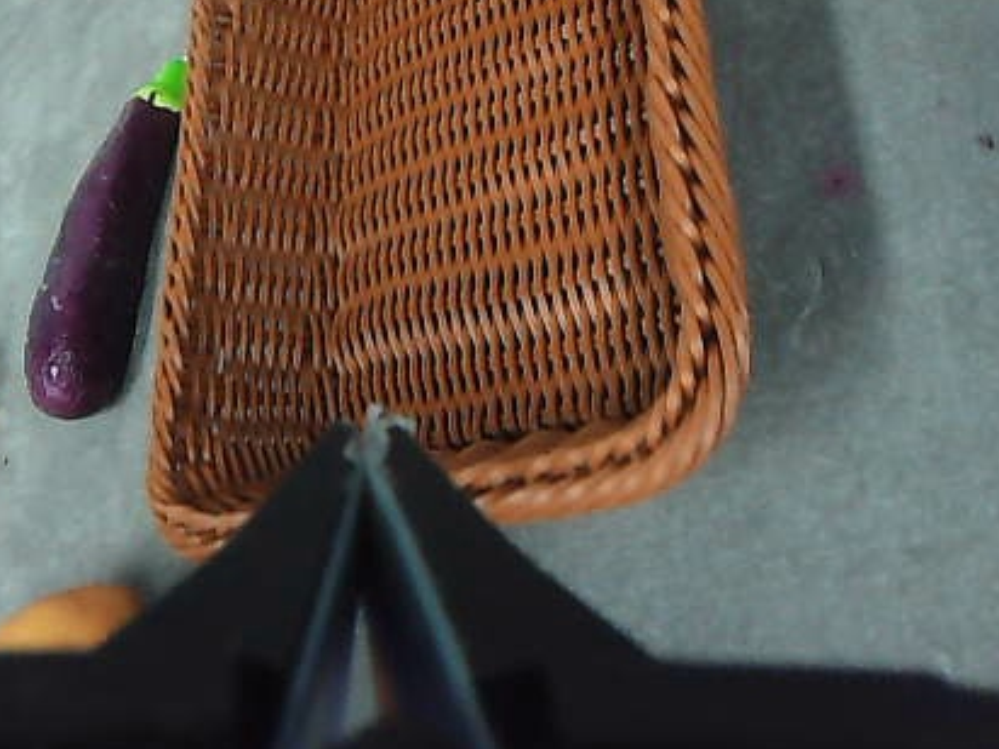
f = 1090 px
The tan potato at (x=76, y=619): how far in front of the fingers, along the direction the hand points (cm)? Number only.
18.4
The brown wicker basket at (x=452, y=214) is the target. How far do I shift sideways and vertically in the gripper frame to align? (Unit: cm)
2.5 to the right and 5.1 down
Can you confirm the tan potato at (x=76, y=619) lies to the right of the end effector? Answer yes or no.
no
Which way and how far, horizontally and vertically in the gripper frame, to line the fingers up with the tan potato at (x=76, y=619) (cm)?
10.2 to the left and 18.4 down
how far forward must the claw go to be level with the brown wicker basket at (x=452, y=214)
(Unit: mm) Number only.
221
